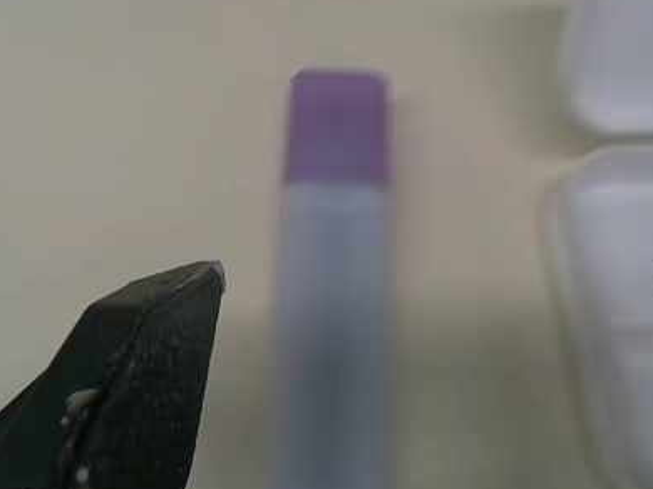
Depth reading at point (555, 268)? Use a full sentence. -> Point (555, 268) sits 17.3 centimetres from the camera.
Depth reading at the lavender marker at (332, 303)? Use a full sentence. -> The lavender marker at (332, 303) sits 15.9 centimetres from the camera.
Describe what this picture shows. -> A blurry, marker-like object with a purple end and a pale grey body lies on a beige surface, with white containers at the right and a black gripper finger at the lower left.
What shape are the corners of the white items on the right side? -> Their corners are rounded.
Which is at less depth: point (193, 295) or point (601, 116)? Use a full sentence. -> Between point (601, 116) and point (193, 295), the nearer to the camera turns out to be point (193, 295).
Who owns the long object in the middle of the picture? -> I can't tell from the photo who owns it.
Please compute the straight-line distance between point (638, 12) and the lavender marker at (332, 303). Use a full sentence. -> The lavender marker at (332, 303) lies at a distance from point (638, 12) of about 10.5 centimetres.
